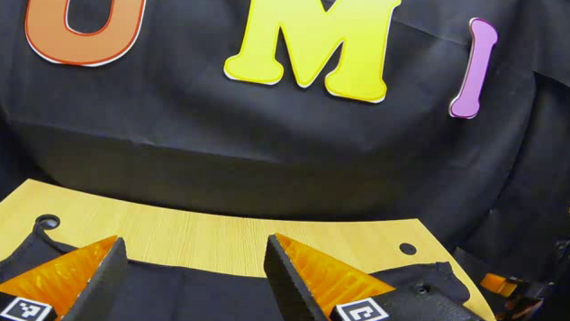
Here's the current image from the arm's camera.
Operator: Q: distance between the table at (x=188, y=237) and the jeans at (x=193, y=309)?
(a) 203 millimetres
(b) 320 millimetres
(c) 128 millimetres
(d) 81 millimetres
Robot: a
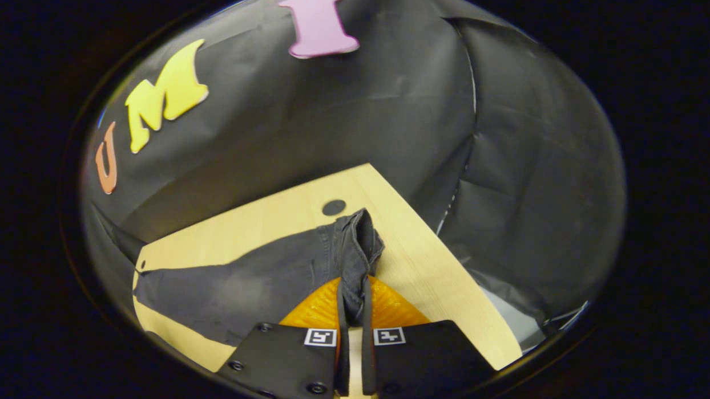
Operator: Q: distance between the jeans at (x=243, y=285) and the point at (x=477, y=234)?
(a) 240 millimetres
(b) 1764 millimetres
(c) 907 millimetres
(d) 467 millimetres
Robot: c
